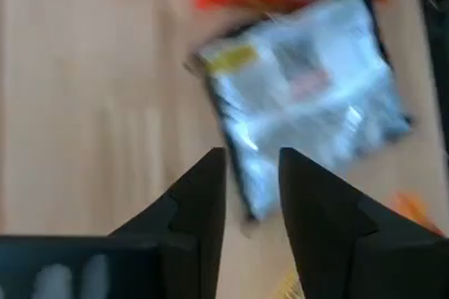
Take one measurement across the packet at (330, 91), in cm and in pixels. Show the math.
Real size ≈ 11.3 cm
Edges: (224, 134), (389, 69)
Size in the image = √((389 - 224)² + (134 - 69)²) = 177 px
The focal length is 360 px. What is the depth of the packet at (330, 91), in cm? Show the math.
Depth = focal length × real size / size in the image = 360 × 11.3 / 177 = 23.0 cm
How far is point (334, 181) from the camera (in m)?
0.082
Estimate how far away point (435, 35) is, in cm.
30.0
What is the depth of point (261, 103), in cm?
20.4
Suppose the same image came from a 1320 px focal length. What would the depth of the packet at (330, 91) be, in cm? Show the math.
Depth = focal length × real size / size in the image = 1320 × 11.3 / 177 = 84.3 cm
